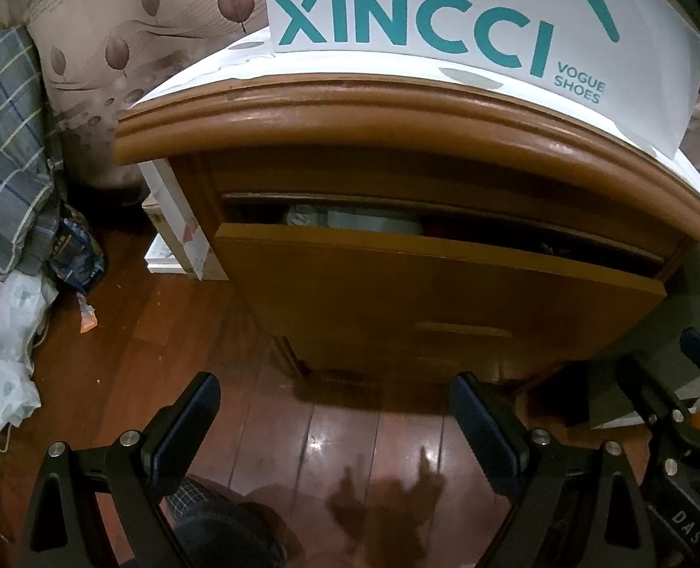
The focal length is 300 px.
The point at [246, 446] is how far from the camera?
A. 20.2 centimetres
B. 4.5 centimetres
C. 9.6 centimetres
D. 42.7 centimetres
D. 42.7 centimetres

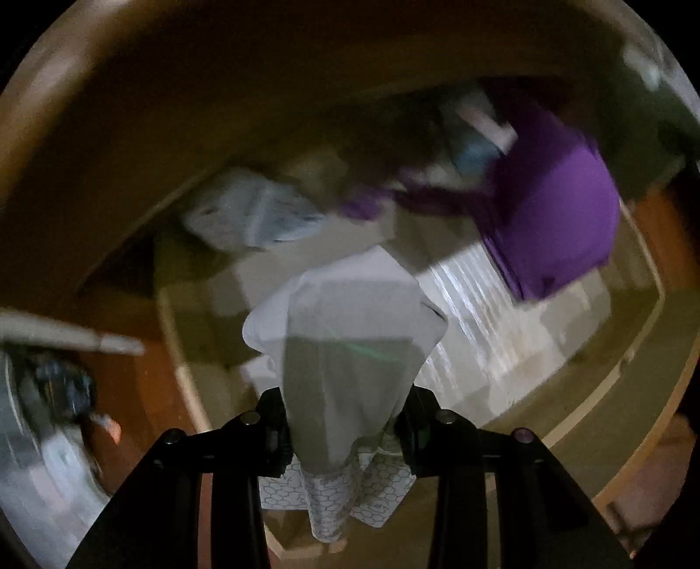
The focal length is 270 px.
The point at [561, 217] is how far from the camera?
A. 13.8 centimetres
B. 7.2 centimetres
A. 13.8 centimetres

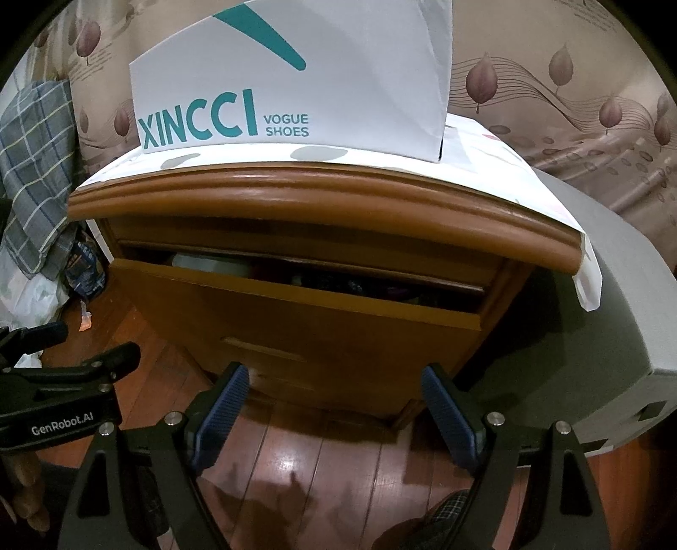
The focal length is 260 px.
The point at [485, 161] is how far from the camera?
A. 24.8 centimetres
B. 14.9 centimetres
B. 14.9 centimetres

